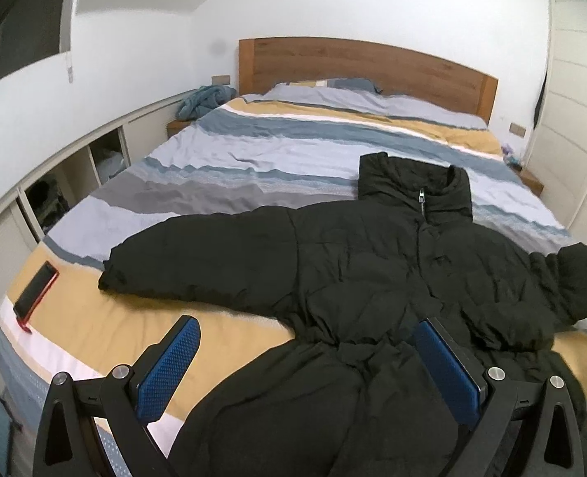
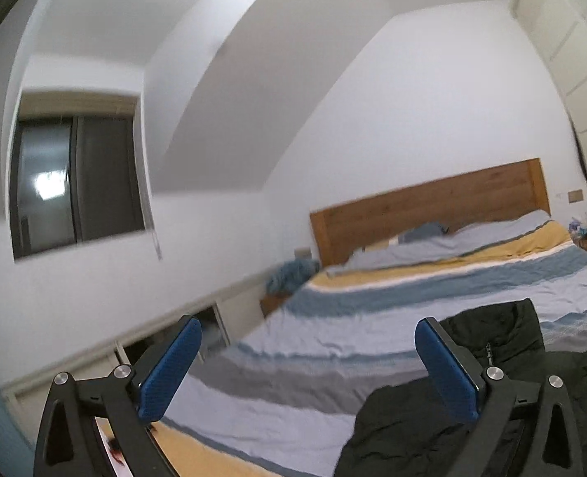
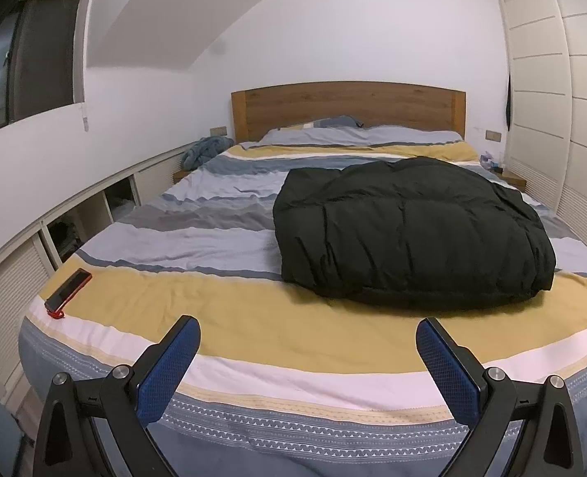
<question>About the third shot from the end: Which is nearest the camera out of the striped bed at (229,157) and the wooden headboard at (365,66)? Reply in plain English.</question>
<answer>The striped bed.</answer>
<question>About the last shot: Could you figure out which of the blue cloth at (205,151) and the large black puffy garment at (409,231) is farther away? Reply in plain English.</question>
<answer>Farther: the blue cloth</answer>
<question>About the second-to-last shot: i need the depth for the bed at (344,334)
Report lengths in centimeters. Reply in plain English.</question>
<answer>Roughly 84cm from the viewpoint.</answer>
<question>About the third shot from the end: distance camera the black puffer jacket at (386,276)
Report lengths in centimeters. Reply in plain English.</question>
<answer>About 35cm.</answer>
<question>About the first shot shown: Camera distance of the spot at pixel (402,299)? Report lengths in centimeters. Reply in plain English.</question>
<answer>Depth: 31cm.</answer>
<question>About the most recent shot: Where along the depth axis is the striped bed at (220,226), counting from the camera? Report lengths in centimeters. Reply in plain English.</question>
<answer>It's roughly 67cm from the lens.</answer>
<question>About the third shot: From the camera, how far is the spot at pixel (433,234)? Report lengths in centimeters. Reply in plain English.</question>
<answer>The spot at pixel (433,234) sits about 30cm away.</answer>
